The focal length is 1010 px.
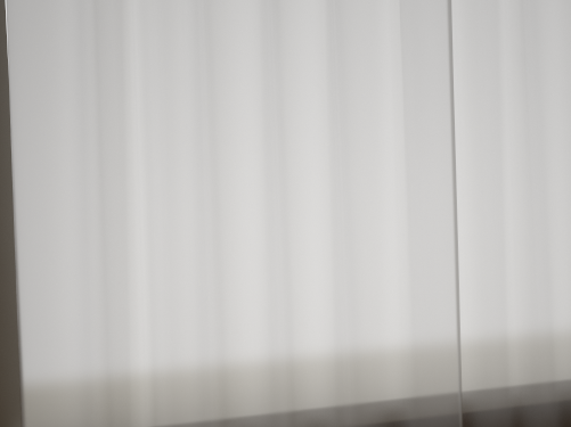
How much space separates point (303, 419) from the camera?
1.62 metres

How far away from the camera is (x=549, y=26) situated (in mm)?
1746

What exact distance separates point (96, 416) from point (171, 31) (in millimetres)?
587

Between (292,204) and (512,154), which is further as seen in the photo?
(512,154)

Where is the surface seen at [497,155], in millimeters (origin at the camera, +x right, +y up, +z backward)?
(358, 98, -1697)

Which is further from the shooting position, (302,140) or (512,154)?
(512,154)

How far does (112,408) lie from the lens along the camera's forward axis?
59.1 inches

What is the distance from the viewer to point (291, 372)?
1.58 metres

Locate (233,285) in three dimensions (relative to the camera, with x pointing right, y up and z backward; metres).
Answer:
(-0.08, -0.11, -1.58)

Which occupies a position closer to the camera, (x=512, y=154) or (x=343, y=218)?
(x=343, y=218)

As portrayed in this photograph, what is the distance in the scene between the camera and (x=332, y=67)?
1.59 metres

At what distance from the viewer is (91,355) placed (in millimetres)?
1481

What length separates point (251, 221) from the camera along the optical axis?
5.23ft

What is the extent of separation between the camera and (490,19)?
5.54 ft

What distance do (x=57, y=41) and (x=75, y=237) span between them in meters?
0.29

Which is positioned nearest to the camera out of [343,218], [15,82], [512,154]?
[15,82]

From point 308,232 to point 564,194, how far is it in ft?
1.56

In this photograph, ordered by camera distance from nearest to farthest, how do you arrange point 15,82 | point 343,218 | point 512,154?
point 15,82 < point 343,218 < point 512,154

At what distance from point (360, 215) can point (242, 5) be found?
0.39 meters

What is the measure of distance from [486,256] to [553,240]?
0.14m

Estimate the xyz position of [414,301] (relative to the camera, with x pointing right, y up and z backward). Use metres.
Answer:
(0.21, -0.14, -1.64)

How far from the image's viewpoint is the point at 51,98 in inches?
58.7

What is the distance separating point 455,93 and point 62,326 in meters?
0.76
